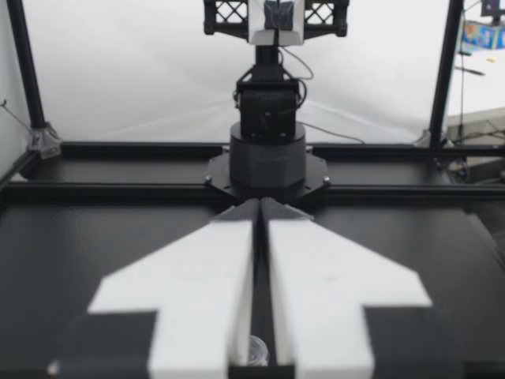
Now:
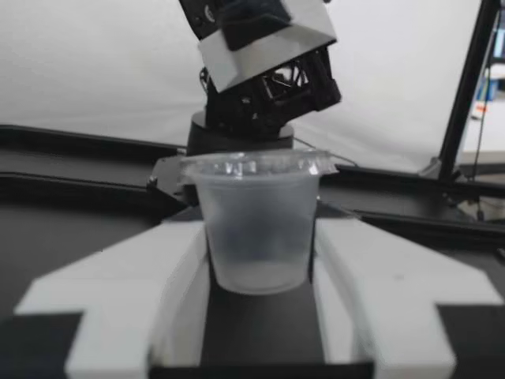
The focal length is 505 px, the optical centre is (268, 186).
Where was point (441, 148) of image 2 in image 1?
[430, 119]
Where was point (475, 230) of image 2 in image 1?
[448, 191]
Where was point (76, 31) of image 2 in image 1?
[134, 60]
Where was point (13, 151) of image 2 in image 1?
[105, 162]
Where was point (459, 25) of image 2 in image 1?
[435, 21]
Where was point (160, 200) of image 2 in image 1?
[215, 193]
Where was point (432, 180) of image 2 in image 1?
[424, 148]
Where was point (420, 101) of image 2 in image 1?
[411, 84]
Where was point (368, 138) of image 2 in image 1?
[373, 117]
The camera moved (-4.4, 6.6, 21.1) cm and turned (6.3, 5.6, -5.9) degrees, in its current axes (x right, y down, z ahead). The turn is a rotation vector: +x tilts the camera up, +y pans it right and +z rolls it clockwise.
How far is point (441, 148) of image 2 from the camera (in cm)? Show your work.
Match in image 1: (430, 119)
Lens distortion: small
Corrected for the turn = (430, 119) rotated by (-6.3, -5.6, 5.9) degrees = (379, 190)
Shift in x = 379 - 441 = -62 px
Pixels from centre = 379 - 268 = 111 px
Depth = (focal length * move right - pixels from centre * move ahead) / shift = (505 * (-4.4) - 111 * 21.1) / (-62) = (-2222 - 2342.1) / (-62) = -4564.1 / (-62) = 73.6 cm
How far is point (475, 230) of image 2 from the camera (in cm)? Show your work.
Match in image 1: (448, 191)
Lens distortion: small
Corrected for the turn = (448, 191) rotated by (-6.3, -5.6, 5.9) degrees = (391, 261)
Shift in x = 391 - 475 = -84 px
Pixels from centre = 391 - 268 = 123 px
Depth = (focal length * move right - pixels from centre * move ahead) / shift = (505 * (-4.4) - 123 * 21.1) / (-84) = (-2222 - 2595.3) / (-84) = -4817.3 / (-84) = 57.3 cm
